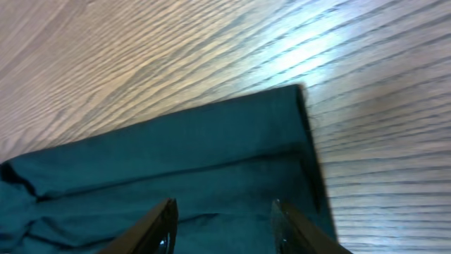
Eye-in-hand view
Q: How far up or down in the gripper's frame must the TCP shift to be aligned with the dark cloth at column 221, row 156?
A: Down 4 centimeters
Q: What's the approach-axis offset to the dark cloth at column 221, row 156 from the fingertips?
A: Roughly 10 centimeters
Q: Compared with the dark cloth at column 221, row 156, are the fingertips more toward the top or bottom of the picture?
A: Bottom
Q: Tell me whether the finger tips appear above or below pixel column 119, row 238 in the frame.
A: Above
